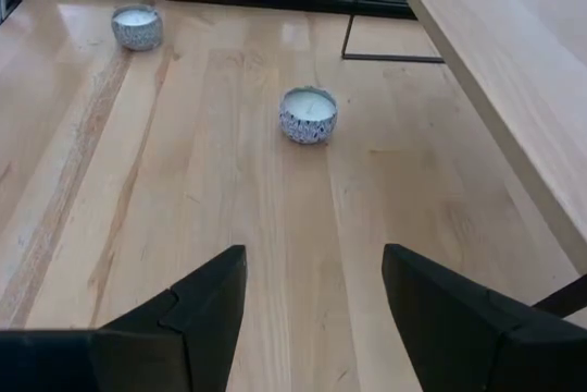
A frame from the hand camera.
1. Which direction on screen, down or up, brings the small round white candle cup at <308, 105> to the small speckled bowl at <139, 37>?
Up
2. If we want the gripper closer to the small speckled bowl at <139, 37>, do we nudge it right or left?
Left
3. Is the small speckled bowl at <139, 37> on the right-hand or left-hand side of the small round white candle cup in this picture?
Left
